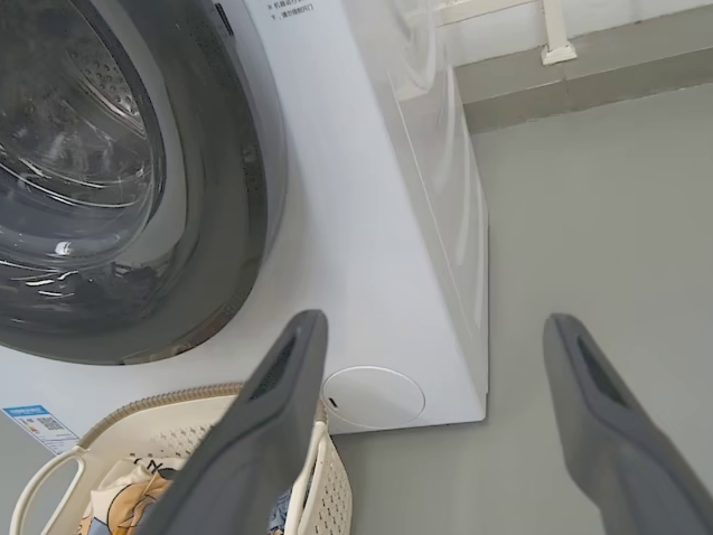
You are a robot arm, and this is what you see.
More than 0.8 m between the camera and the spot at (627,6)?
yes
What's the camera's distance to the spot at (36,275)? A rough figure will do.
It's about 0.51 m away.
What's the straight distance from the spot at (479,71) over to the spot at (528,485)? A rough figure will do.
Looks like 0.88 m.
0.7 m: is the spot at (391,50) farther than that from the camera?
no
